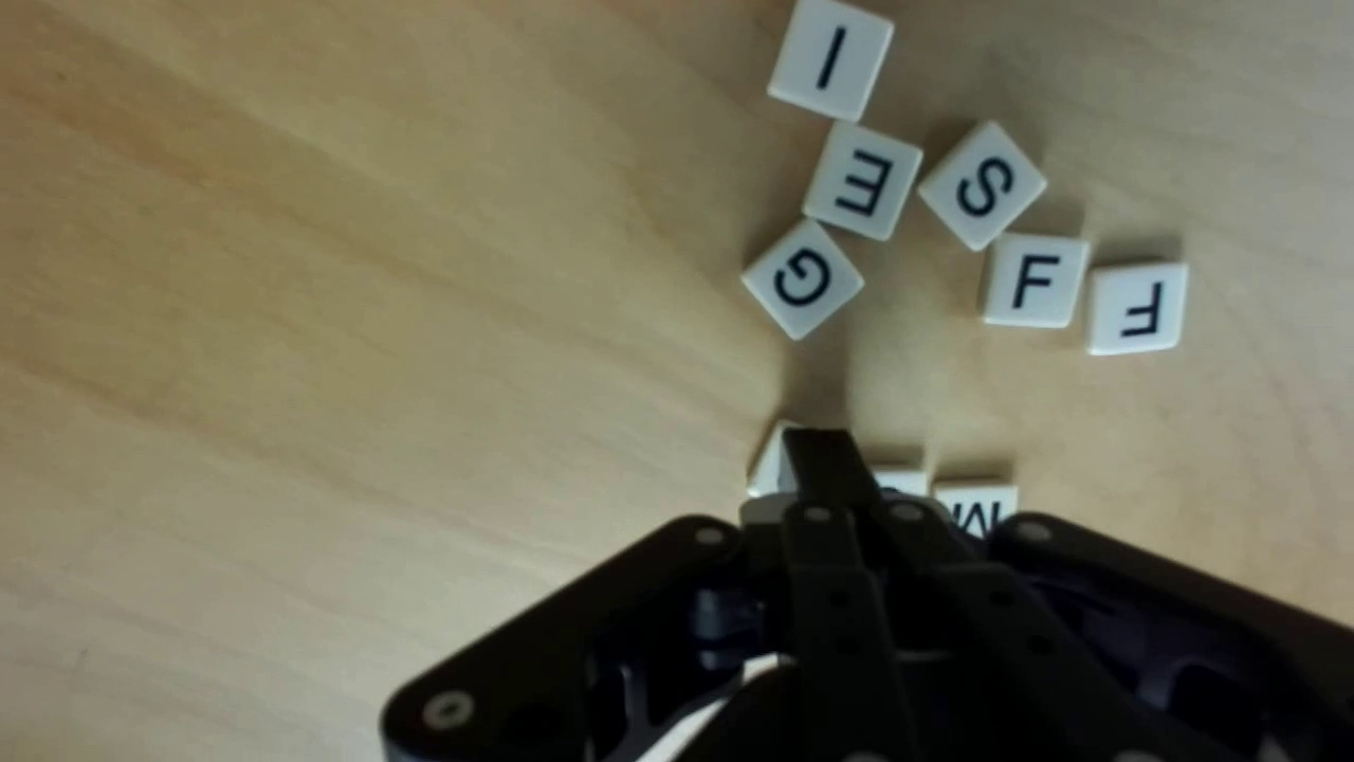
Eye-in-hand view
(1) To pick up the letter tile at pixel [864, 180], how wide is it across in cm?
Solution: 1.9 cm, roughly.
